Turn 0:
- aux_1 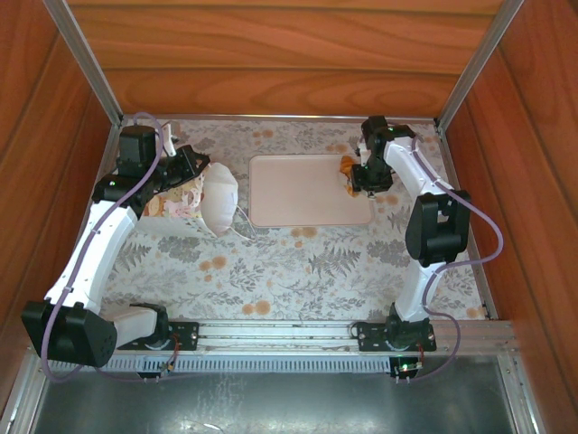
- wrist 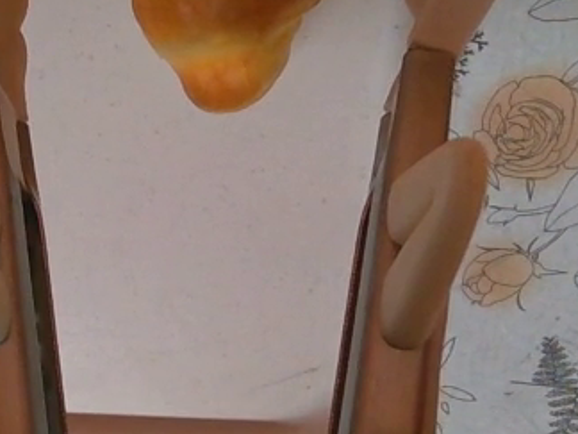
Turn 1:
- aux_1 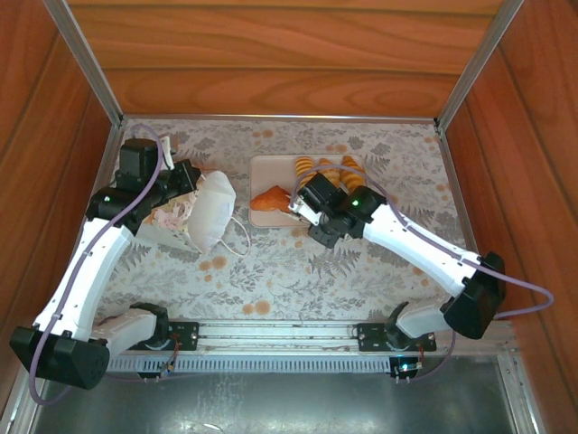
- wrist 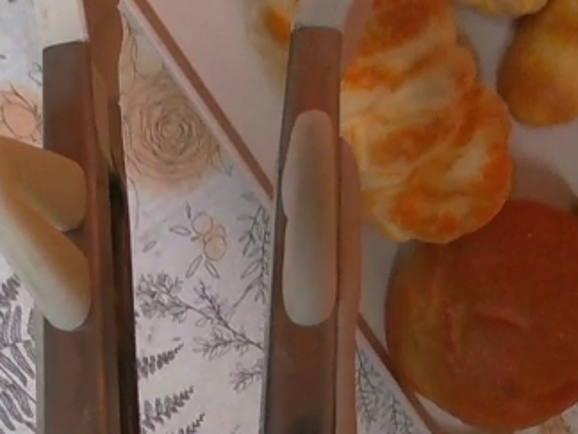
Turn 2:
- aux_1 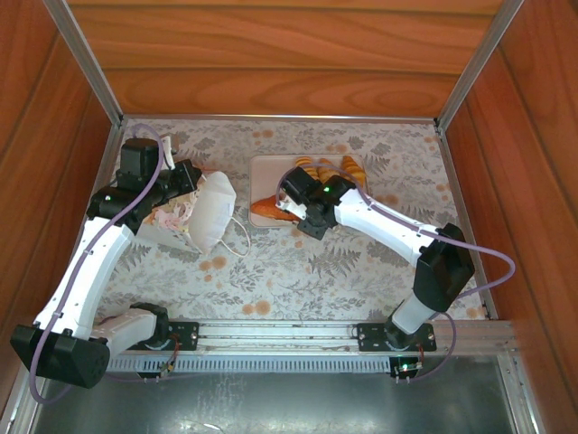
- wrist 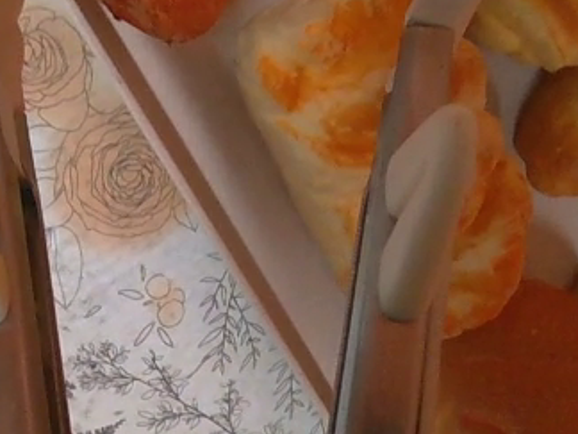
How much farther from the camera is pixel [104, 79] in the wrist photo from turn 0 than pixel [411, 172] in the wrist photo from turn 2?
9.1 cm.
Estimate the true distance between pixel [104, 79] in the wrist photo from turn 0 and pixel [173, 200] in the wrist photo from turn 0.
3.5 cm.
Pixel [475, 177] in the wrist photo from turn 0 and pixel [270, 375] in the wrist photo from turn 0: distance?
13.1 cm.
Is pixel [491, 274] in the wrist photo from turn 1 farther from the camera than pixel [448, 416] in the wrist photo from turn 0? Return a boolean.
True
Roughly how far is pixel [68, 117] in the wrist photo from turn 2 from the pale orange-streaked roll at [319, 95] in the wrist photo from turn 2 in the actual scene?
6.9 cm.
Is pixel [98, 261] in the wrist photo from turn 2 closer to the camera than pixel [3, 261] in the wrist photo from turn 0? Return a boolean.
False
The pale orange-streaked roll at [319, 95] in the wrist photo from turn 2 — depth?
17.9 cm.
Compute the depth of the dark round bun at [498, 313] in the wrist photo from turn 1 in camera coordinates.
26.2 cm.
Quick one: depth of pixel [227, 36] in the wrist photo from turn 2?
20.2 cm.
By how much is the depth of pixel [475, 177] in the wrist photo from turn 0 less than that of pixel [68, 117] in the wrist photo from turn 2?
10.9 cm.
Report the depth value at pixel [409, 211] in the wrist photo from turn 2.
7.6 cm.
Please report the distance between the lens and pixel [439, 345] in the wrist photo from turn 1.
26.7 cm.
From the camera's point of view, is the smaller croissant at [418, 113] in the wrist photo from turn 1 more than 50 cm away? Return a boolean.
False
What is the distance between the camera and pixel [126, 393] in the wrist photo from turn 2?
21.8 cm.
